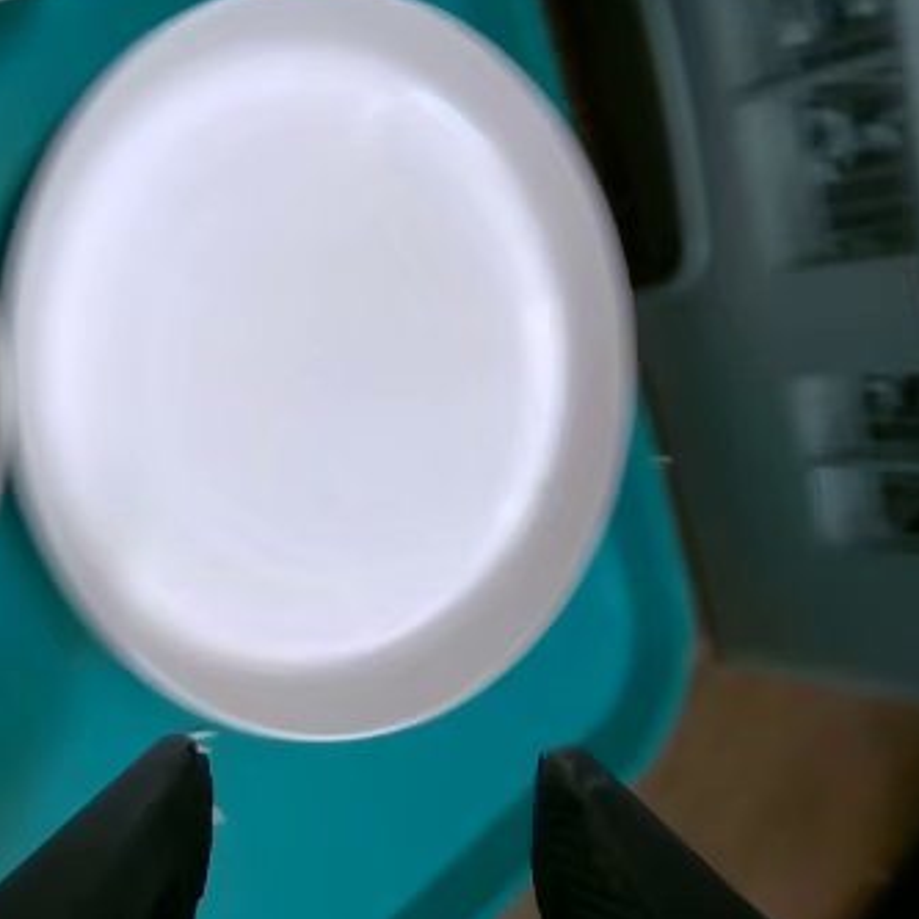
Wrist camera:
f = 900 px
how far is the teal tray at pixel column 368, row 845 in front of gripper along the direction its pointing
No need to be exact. 11 cm
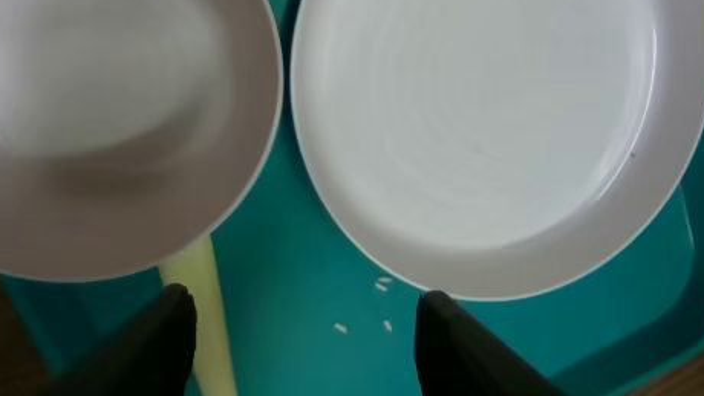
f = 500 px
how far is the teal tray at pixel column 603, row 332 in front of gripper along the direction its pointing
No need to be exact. 11 cm
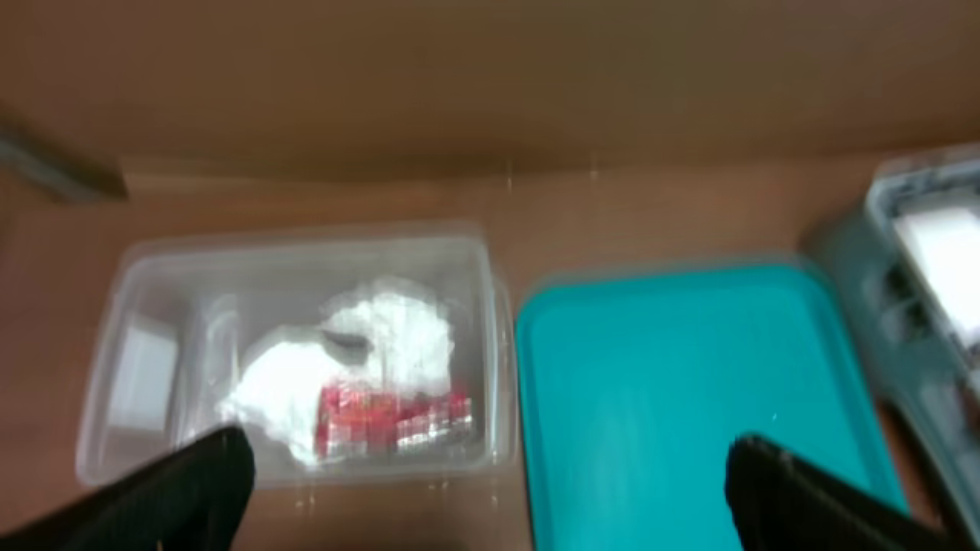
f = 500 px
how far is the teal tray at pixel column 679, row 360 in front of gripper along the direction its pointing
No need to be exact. 32 cm
